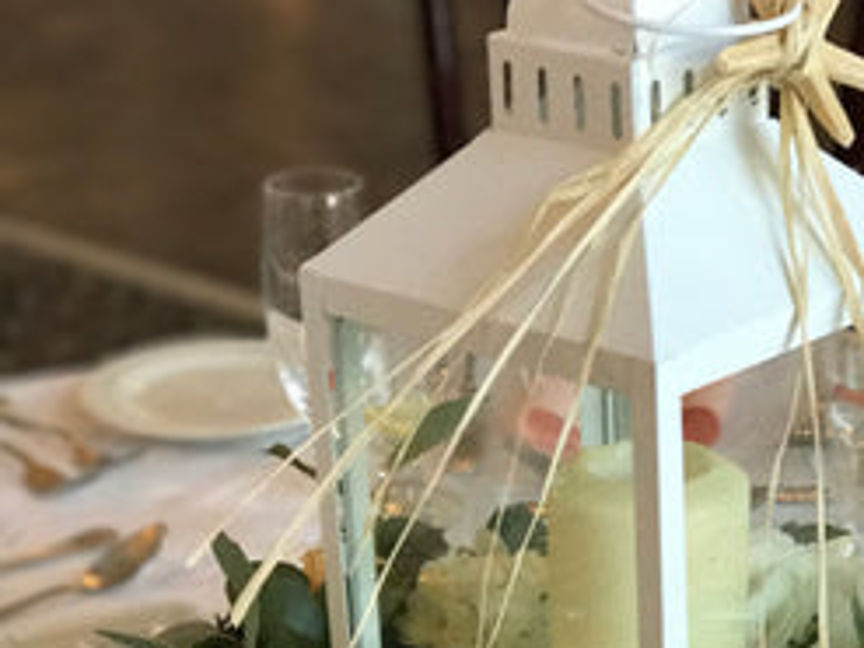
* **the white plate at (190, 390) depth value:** 2.224 m
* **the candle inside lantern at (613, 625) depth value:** 1.446 m
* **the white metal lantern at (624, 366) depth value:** 1.351 m
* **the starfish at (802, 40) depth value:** 1.382 m
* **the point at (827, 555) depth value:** 1.469 m
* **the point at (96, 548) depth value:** 2.001 m
